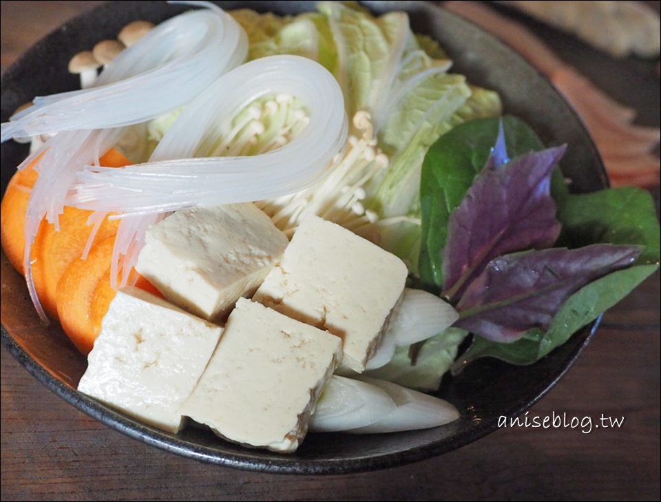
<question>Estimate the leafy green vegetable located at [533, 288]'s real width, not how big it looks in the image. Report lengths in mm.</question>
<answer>27</answer>
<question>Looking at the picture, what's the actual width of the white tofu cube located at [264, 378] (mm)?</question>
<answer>41</answer>
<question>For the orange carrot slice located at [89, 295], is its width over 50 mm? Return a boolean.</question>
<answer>false</answer>
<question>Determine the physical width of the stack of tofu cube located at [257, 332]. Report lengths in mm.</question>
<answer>104</answer>
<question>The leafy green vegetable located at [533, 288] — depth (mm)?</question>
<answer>261</answer>
